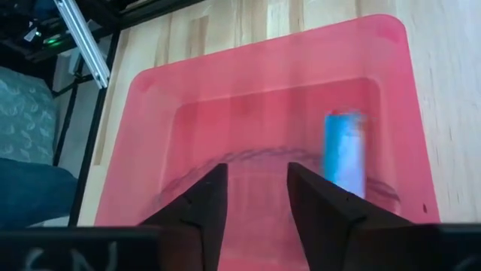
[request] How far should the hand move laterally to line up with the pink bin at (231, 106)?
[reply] 0.020 m to the left.
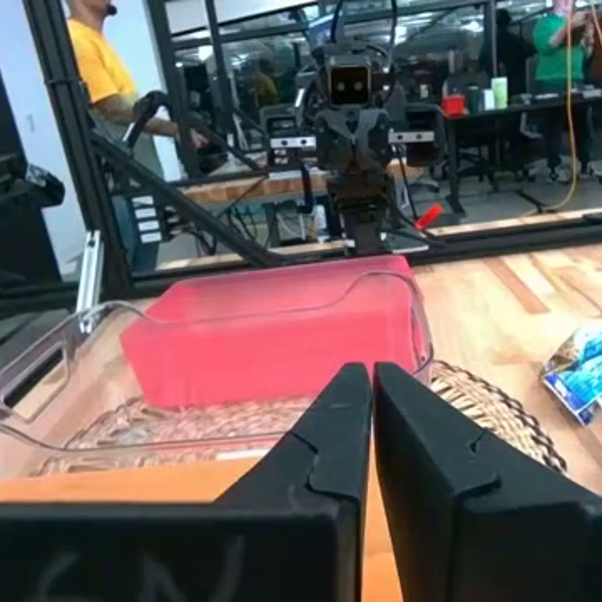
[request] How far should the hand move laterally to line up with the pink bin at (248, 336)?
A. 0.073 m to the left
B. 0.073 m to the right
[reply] A.
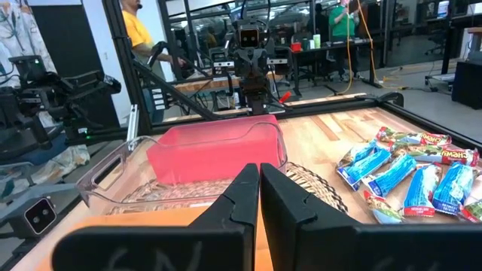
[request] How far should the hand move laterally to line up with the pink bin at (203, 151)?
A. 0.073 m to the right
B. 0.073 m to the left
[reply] B.
